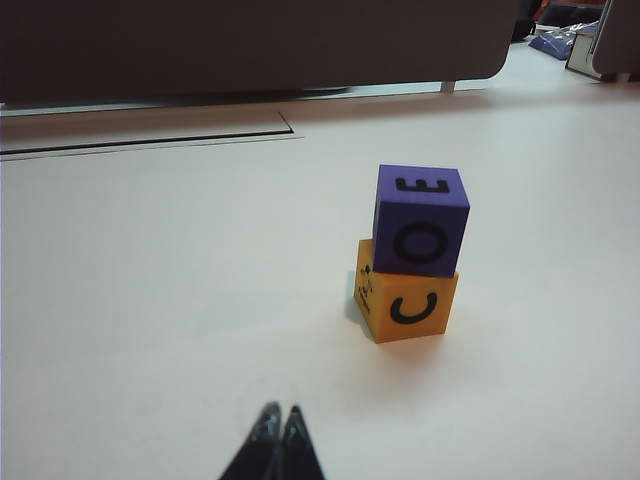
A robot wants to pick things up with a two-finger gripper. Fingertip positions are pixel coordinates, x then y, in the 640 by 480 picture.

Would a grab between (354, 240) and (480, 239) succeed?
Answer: Yes

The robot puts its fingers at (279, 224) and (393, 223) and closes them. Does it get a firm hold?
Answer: No

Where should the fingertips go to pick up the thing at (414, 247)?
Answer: [[356, 228], [472, 230]]

